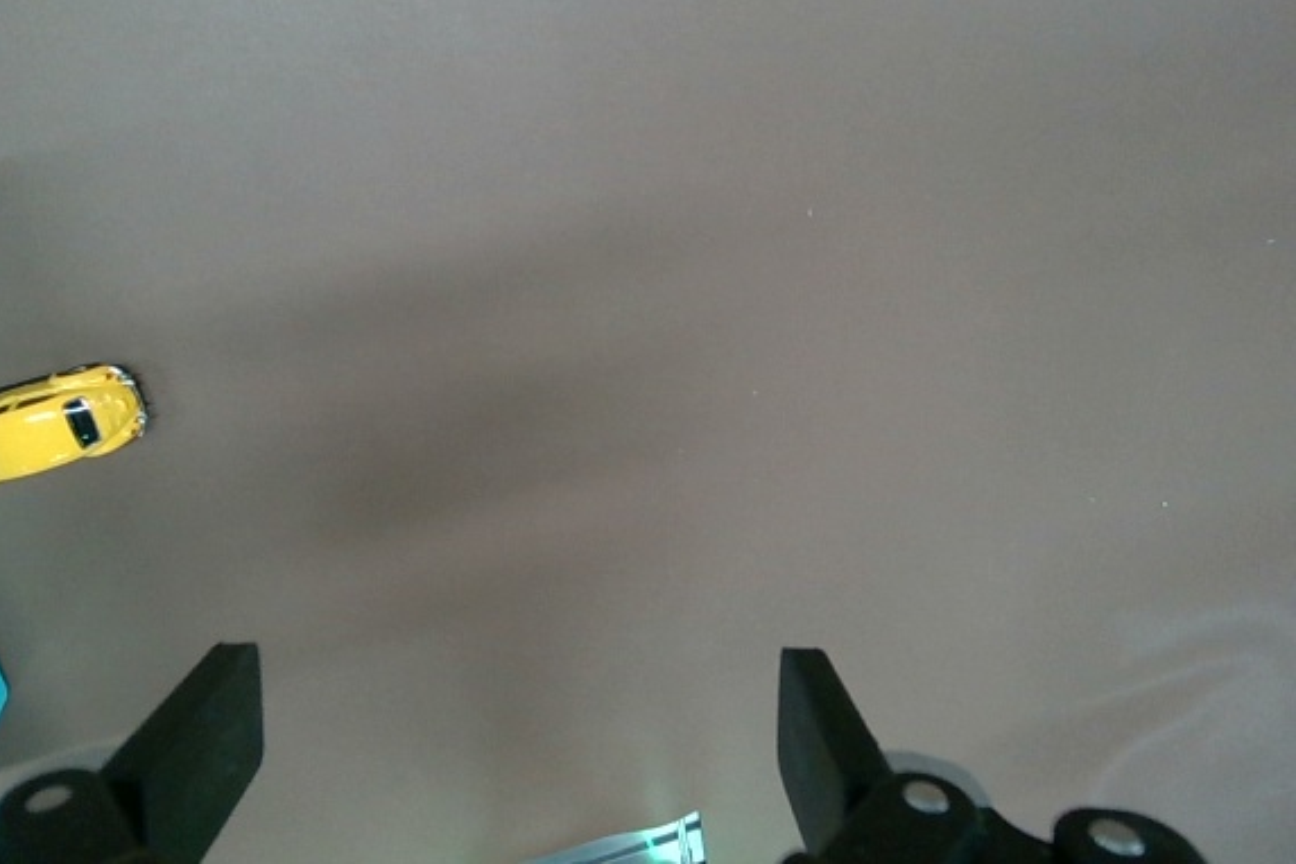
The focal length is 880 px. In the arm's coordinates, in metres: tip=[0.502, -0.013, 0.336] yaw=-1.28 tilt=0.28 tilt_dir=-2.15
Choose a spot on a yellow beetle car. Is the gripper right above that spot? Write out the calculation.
Yellow beetle car: at (26, 428)
Spot straight below the gripper: (445, 266)
Offset right in the picture ≈ -0.216 m
Offset up in the picture ≈ -0.062 m
Picture right, in the arm's axes = (cos(yaw), sin(yaw)) = (cos(-1.28), sin(-1.28)) = (0.287, -0.958)
Picture up, in the arm's axes = (-sin(yaw), cos(yaw)) = (0.958, 0.287)
Move = offset right · picture right + offset up · picture up = -0.216 · (0.287, -0.958) + (-0.062) · (0.958, 0.287) = (-0.121, 0.189) m
Goal = tip + move = (0.502, -0.013) + (-0.121, 0.189) = (0.381, 0.176) m
Distance to move = √((-0.121)² + 0.189²) = 0.224 m
Lined up (within 0.02 m)? 0.224 ≥ 0.02, so no
